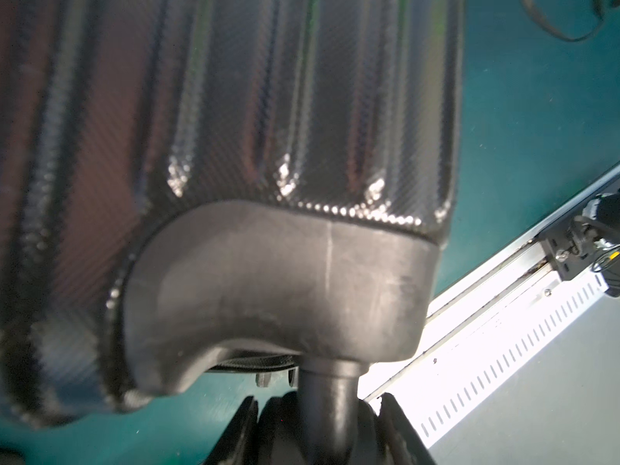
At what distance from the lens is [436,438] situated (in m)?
0.286

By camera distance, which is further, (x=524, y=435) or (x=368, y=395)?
(x=524, y=435)

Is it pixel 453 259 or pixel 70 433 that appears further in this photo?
pixel 453 259

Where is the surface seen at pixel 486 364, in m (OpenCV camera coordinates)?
(0.215, 0.150, 0.306)

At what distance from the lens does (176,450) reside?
240mm

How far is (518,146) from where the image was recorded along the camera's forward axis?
0.339 metres

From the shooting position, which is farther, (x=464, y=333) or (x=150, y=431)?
(x=464, y=333)

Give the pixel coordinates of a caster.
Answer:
(331, 374)

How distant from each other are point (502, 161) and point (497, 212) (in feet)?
0.211

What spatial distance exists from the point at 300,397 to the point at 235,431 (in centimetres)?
2.1

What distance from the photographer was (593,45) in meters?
0.376

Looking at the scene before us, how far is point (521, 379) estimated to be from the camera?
314 millimetres

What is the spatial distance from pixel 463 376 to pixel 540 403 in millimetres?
121

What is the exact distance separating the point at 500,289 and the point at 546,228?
0.339 ft

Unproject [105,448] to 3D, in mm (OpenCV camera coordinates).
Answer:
(-177, 176, 229)

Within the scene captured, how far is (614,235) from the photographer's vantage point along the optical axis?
0.998 ft

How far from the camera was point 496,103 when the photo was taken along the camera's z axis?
0.336 metres

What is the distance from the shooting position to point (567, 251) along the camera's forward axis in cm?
32.7
